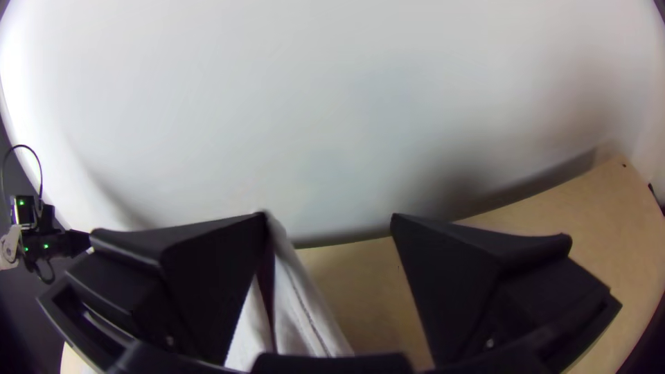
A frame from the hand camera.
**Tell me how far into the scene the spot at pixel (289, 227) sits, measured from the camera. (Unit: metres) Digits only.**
0.279

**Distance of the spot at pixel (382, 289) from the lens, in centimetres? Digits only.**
17.7

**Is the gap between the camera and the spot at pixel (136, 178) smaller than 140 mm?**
No

